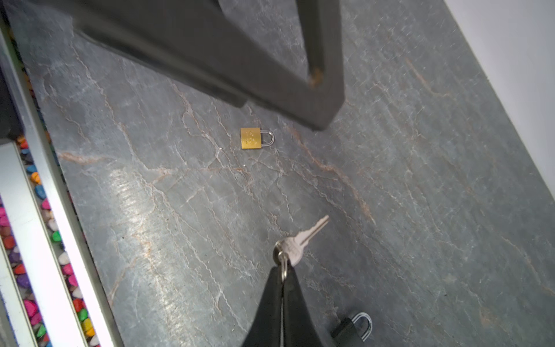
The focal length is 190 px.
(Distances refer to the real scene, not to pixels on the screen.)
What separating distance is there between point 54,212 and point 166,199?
0.096 m

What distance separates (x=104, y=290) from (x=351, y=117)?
0.347 metres

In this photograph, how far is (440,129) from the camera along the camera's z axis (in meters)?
0.342

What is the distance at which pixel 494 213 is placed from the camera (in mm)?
337

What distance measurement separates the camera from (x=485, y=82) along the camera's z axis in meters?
0.406

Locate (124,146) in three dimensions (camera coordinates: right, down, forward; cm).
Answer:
(-16.9, -2.0, 21.0)

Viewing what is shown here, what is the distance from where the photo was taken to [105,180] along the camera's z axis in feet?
0.654

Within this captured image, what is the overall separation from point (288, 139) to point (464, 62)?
0.426m

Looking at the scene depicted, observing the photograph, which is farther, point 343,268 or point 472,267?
point 472,267

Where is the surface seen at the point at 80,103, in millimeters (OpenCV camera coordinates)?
(-214, -64, 207)

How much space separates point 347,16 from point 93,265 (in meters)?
0.469

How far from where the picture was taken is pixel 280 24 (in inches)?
11.67

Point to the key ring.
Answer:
(280, 256)

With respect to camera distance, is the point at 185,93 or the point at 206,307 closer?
the point at 206,307

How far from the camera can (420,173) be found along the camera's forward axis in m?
0.311

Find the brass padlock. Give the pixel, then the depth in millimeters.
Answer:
[254,138], 238 millimeters

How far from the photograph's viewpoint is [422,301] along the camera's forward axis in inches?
10.51

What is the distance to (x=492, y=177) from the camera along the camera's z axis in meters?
0.354

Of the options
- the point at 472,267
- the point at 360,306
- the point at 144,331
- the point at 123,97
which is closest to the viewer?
the point at 144,331

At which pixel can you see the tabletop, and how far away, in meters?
(420,210), 0.296 meters
